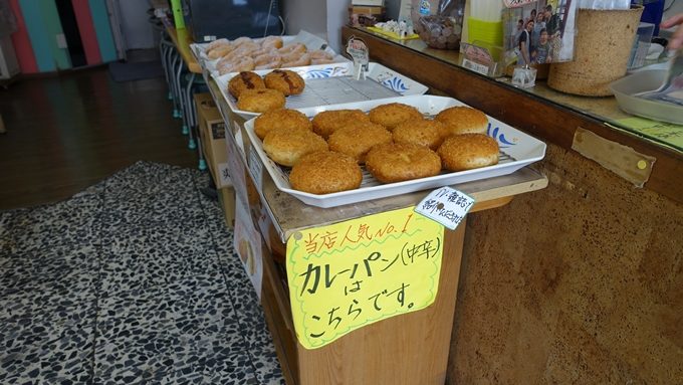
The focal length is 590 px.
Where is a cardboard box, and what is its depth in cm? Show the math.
Position in the image: (213, 139)
Endpoints: (203, 93), (222, 187)
Size in the image = √((222 - 203)² + (187 - 93)²) = 96 px
Physical size ≈ 29.2 cm
Depth = focal length · physical size / size in the image = 590 · 29.2 / 96 = 179.5 cm
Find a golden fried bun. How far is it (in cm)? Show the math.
Position in the image: (325, 173)
Endpoints: (289, 174), (362, 172)
Size in the image = √((362 - 289)² + (174 - 172)²) = 73 px
Physical size ≈ 9.3 cm
Depth = focal length · physical size / size in the image = 590 · 9.3 / 73 = 75.2 cm
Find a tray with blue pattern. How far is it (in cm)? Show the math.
Position in the image: (335, 86)
Endpoints: (221, 92), (426, 86)
Size in the image = √((426 - 221)² + (92 - 86)²) = 205 px
Physical size ≈ 42.9 cm
Depth = focal length · physical size / size in the image = 590 · 42.9 / 205 = 123.5 cm
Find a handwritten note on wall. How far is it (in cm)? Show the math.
Position in the image: (362, 273)
Endpoints: (291, 304), (442, 237)
Size in the image = √((442 - 291)² + (304 - 237)²) = 165 px
Physical size ≈ 22.9 cm
Depth = focal length · physical size / size in the image = 590 · 22.9 / 165 = 81.9 cm
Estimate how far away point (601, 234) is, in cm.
79.1
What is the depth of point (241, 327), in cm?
147.4
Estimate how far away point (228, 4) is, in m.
1.908
